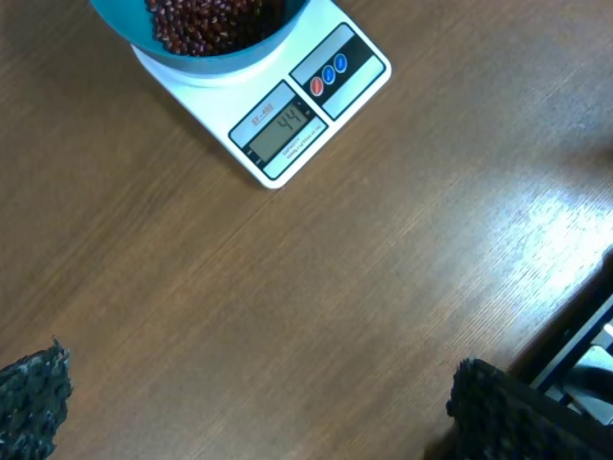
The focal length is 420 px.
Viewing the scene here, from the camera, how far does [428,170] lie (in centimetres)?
37.8

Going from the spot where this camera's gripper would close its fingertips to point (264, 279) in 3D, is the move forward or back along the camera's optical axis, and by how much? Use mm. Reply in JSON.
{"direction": "forward", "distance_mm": 262}

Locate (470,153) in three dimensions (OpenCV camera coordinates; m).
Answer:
(0.145, -0.068, 0.384)

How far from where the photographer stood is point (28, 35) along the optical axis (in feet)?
1.150

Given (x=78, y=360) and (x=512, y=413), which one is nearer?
(x=512, y=413)

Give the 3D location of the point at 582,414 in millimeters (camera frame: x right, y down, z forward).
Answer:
(225, 151, 359)

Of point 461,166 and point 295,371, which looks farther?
point 461,166

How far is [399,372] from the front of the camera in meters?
0.363

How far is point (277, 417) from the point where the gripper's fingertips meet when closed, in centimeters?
28.4

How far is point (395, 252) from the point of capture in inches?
14.57

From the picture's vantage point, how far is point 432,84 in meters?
0.385

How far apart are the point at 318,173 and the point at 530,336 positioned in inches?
9.17

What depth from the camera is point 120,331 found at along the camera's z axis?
34.0 centimetres

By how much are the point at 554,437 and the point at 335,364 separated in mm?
299

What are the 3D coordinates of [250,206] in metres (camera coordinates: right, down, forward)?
(-0.049, -0.021, 0.360)

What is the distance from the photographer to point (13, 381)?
7.1 cm

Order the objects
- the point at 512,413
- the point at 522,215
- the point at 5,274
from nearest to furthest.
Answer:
1. the point at 512,413
2. the point at 5,274
3. the point at 522,215

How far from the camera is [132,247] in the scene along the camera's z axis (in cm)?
34.6

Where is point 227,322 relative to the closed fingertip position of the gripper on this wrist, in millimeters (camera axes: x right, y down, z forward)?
(-58, 45, 256)

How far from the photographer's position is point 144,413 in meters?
0.337

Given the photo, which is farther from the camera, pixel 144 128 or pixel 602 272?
pixel 602 272

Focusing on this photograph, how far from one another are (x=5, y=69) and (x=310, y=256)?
0.320 metres

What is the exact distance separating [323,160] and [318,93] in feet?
0.185

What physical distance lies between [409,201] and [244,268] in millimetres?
156

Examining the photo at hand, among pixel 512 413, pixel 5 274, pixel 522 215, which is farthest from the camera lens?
pixel 522 215

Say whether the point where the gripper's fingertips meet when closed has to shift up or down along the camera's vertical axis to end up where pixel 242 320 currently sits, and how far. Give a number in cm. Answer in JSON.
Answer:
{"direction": "down", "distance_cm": 4.3}

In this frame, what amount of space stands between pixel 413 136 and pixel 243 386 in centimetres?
26.4
